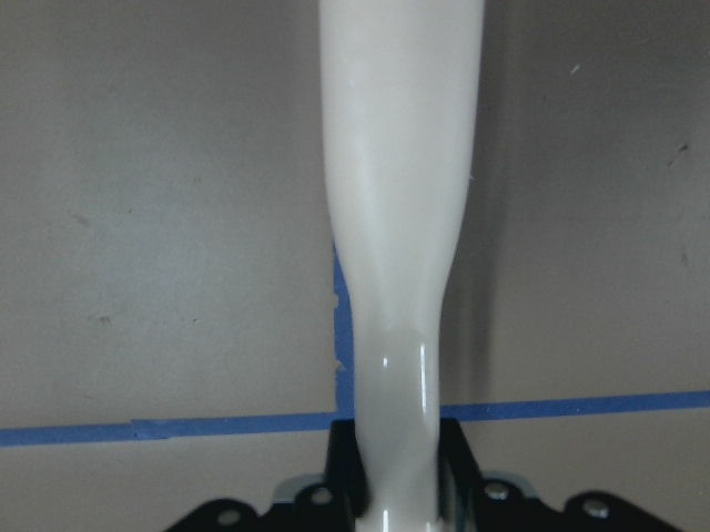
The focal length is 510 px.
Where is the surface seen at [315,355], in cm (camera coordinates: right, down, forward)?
(-2.1, 4.3, 23.9)

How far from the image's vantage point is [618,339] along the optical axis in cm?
25.1

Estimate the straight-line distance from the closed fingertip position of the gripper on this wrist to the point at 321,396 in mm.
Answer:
91

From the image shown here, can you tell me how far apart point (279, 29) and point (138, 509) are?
0.23 m

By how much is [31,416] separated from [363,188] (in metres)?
0.21

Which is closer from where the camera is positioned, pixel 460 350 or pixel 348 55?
pixel 348 55

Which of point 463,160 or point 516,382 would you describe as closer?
point 463,160

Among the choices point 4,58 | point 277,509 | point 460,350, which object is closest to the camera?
point 277,509

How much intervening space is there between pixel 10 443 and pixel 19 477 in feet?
0.06

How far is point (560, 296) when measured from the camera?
242 mm

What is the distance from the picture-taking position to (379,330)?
127 millimetres

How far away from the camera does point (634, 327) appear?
0.25m

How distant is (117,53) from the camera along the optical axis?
19.7 centimetres

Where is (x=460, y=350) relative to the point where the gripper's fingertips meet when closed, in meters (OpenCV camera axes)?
(0.037, -0.018, 0.085)

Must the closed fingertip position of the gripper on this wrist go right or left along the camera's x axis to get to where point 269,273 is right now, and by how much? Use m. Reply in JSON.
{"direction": "left", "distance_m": 0.052}

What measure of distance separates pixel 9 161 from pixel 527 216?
218 millimetres

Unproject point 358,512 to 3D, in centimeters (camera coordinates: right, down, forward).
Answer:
(-0.1, 6.4, 13.0)

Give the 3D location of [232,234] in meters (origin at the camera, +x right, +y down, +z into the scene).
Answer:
(-0.055, -0.012, 0.220)

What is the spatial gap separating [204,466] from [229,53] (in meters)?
0.19

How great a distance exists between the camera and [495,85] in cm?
21.2

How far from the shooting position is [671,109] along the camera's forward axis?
0.724 feet

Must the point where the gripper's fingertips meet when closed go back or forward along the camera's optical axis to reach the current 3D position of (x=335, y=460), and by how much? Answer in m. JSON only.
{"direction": "back", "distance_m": 0.028}

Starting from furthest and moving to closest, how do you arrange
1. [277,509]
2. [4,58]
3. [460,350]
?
[460,350] → [4,58] → [277,509]

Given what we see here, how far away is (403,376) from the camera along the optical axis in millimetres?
127

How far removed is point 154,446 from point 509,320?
18.0 cm

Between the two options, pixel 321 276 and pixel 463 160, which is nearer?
pixel 463 160

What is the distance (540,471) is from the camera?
0.27m
